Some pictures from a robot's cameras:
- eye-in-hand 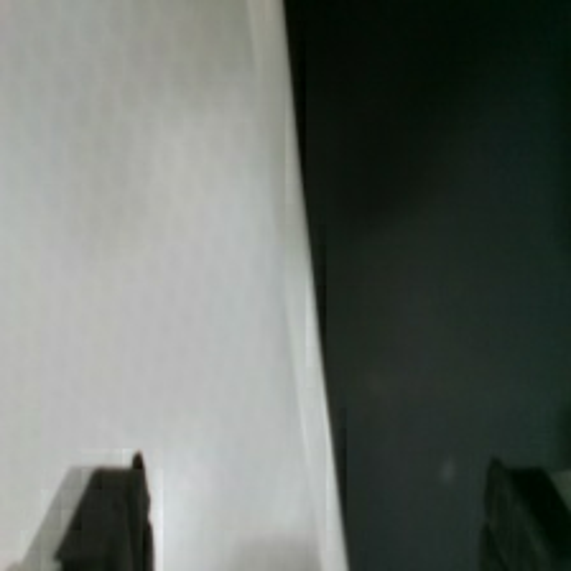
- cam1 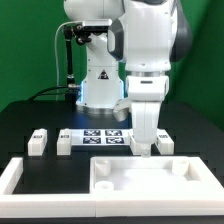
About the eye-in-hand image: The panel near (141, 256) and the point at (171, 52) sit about 1.4 inches from each other.
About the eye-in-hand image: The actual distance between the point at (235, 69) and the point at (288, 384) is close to 2.2 inches.
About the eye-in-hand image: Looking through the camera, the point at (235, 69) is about 4.3 inches away.
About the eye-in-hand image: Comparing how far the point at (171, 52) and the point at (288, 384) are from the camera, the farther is the point at (288, 384).
